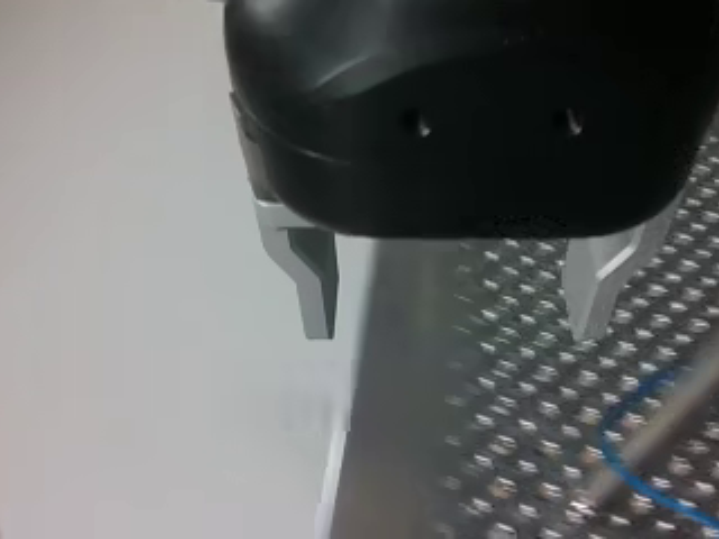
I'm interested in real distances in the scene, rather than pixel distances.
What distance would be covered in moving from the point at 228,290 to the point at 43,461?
113 mm

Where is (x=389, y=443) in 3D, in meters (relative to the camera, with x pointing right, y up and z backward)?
(0.014, -0.079, -0.305)

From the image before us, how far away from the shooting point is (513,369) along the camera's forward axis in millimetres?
330

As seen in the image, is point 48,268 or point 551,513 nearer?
point 551,513

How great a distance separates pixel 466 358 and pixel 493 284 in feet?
0.16

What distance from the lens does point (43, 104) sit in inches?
17.09

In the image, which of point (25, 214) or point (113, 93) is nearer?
point (25, 214)

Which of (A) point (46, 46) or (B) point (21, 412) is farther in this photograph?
(A) point (46, 46)

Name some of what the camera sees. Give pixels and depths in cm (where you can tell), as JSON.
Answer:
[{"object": "blue cable", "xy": [650, 490]}, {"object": "plain post", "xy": [693, 389], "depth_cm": 20.3}]

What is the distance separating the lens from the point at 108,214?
1.259 feet

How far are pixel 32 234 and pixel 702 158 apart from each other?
1.297ft

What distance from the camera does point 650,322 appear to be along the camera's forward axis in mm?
349

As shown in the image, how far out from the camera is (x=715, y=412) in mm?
319

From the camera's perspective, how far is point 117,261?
0.36 metres

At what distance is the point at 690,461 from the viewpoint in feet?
1.00

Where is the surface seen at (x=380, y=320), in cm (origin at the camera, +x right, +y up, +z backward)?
(1.1, -2.6, -34.5)

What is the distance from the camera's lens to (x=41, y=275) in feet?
1.17

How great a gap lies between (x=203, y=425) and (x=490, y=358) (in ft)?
0.46
